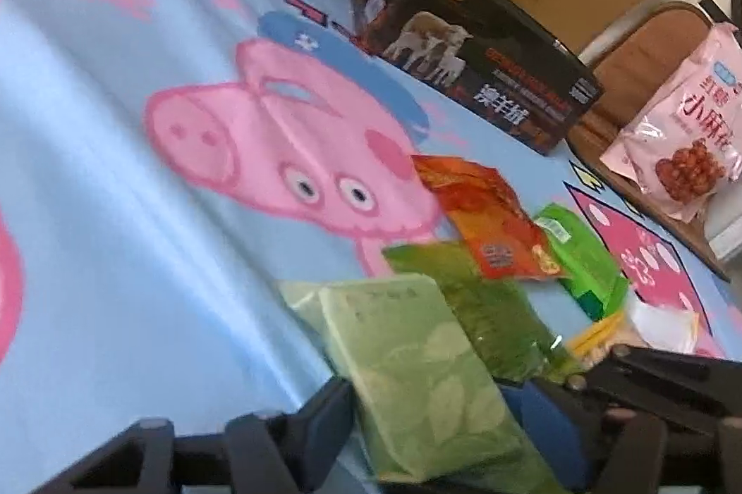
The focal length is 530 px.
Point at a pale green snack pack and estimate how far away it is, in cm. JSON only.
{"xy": [426, 383], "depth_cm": 14.8}
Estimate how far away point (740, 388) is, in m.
0.171
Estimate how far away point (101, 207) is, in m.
0.133
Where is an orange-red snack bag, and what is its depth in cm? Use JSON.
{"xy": [482, 220], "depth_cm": 26.4}
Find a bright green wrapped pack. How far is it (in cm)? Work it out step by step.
Location: (580, 261)
Edge pixels: (543, 207), (615, 313)
Apparent size = sqrt((615 - 543)^2 + (313 - 207)^2) = 128 px
Actual size: about 7.9 cm
Distance = focal length * actual size / apparent size = 530 * 7.9 / 128 = 32.7 cm
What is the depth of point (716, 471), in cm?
7.8
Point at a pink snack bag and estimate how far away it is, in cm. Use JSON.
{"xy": [694, 127], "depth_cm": 53.7}
